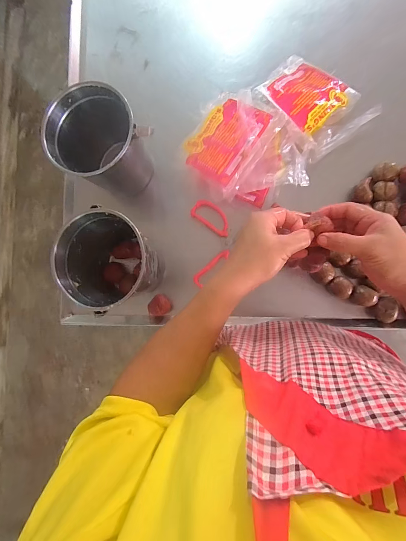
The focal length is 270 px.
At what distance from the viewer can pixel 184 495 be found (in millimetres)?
170

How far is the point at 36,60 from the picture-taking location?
1.48m

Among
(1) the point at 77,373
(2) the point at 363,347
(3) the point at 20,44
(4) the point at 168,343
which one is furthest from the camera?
(3) the point at 20,44

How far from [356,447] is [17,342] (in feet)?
5.21

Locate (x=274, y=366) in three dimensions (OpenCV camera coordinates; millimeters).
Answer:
(70, 95, 269)

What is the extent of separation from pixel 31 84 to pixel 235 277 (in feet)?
5.99

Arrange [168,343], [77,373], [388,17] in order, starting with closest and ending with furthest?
[168,343] → [388,17] → [77,373]

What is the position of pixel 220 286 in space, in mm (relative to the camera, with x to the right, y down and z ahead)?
(19, 17, 291)

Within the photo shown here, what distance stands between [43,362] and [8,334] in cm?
23.0

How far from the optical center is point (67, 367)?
4.286 feet

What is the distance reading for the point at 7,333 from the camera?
137.7 centimetres

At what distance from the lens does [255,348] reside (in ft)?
1.02

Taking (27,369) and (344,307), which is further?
(27,369)

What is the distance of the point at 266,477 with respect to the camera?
165 mm

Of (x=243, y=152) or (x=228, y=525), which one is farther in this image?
(x=243, y=152)

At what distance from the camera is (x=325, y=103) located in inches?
17.24

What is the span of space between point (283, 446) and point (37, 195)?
1.65 m

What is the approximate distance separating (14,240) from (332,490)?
164.8 cm

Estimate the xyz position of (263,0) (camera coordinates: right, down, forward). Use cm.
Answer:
(10.8, -48.5, 49.0)

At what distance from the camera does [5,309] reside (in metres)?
1.39

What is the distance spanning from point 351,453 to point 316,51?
605 mm

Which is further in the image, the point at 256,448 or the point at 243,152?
the point at 243,152

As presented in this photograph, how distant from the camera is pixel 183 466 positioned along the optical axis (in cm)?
18.9
